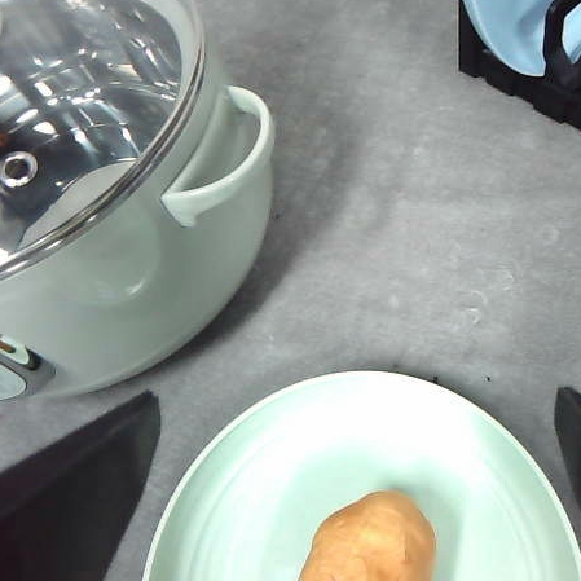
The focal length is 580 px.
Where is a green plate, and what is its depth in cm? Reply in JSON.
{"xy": [334, 439], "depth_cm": 31.3}
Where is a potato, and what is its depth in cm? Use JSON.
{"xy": [379, 538], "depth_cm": 24.0}
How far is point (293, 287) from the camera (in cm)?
37.1
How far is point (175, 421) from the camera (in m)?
0.338
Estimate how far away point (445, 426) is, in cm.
30.1
